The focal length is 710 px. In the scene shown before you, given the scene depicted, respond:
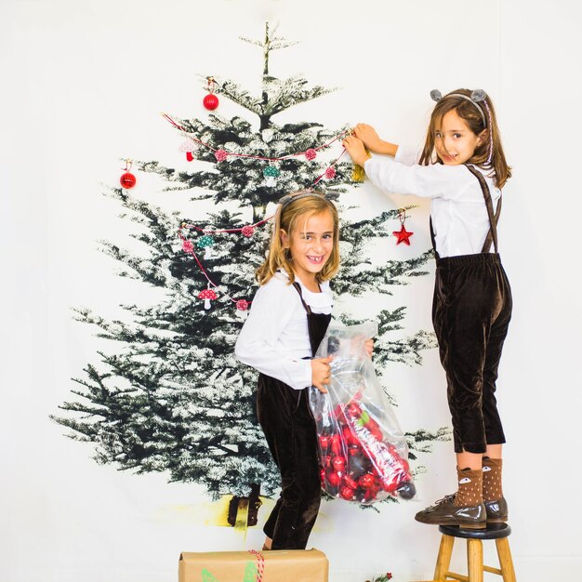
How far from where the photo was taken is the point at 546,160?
8.14 ft

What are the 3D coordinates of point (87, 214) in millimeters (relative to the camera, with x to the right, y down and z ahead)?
(-690, -261, 2418)

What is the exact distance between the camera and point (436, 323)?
2178 millimetres

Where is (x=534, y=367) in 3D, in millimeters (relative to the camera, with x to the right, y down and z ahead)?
(850, 268, 2488)

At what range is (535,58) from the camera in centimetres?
247

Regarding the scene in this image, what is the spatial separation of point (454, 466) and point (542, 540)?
1.37 feet

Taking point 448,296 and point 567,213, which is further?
point 567,213

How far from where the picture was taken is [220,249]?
2.42 m

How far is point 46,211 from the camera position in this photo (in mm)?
2422

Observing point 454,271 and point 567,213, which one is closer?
point 454,271

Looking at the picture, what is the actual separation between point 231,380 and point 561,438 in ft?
3.85

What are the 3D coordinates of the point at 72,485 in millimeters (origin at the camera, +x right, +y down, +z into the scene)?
(-746, 663, 2424)

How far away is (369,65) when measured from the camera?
96.0 inches

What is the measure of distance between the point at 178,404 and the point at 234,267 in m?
0.51

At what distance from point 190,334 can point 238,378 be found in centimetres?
22

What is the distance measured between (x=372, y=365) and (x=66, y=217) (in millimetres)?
1145

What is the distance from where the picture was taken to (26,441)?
242 cm

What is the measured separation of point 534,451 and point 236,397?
3.47ft

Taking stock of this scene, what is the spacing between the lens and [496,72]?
2.46 meters

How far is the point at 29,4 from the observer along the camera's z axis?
2.42 metres
